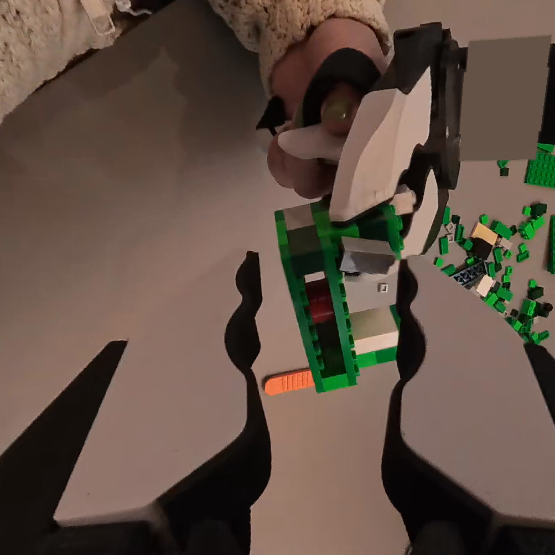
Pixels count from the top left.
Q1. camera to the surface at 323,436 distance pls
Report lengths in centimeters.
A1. The surface at 323,436 sits about 41.2cm away.

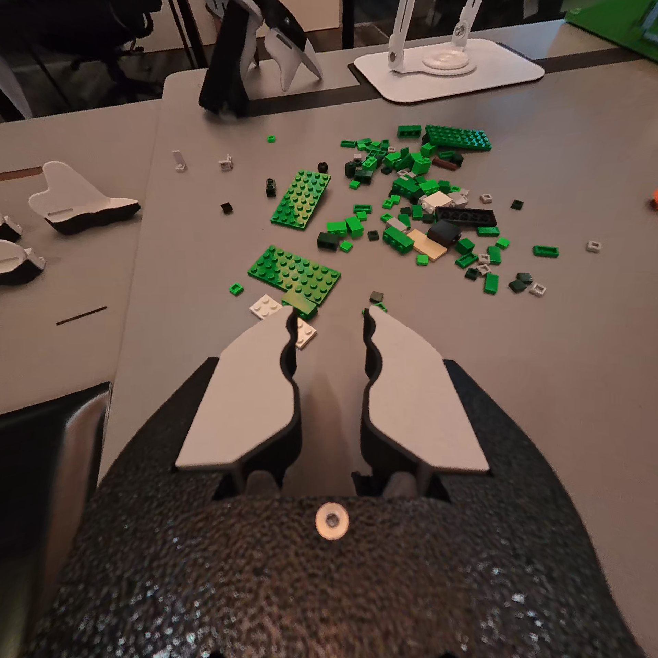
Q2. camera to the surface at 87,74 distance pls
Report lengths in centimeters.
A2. The surface at 87,74 sits about 237.9cm away.

